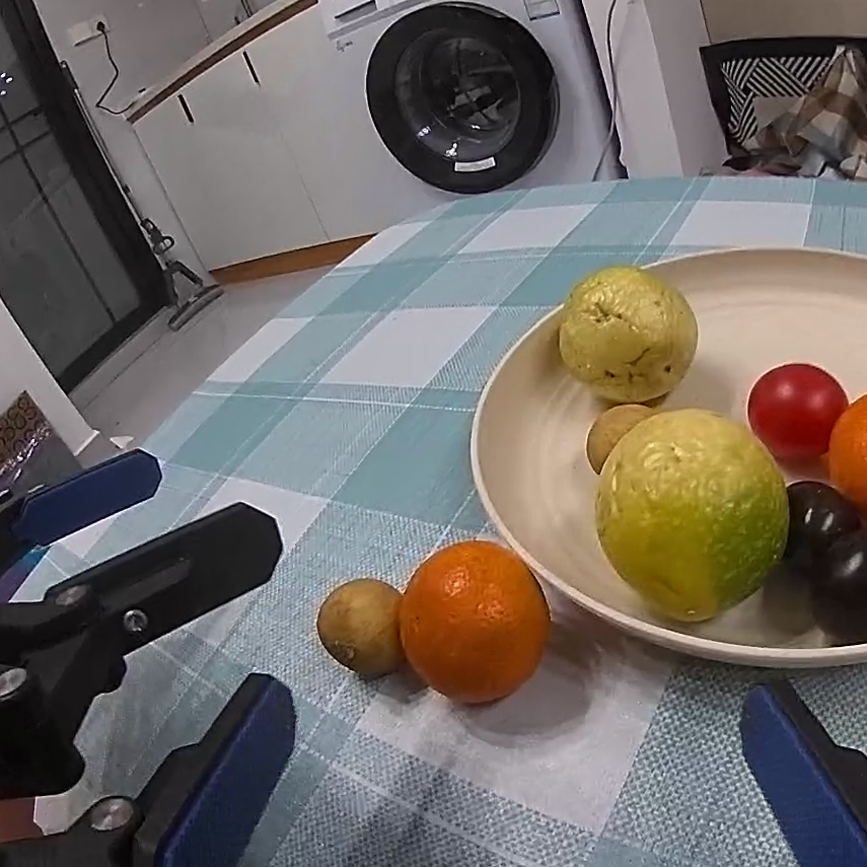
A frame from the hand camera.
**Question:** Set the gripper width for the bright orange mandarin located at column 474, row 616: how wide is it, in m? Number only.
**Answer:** 0.037

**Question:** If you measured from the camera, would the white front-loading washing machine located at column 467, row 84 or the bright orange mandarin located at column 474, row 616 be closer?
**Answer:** bright orange mandarin

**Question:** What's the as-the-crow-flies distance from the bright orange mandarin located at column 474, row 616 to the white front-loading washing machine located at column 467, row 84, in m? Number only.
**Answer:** 1.596

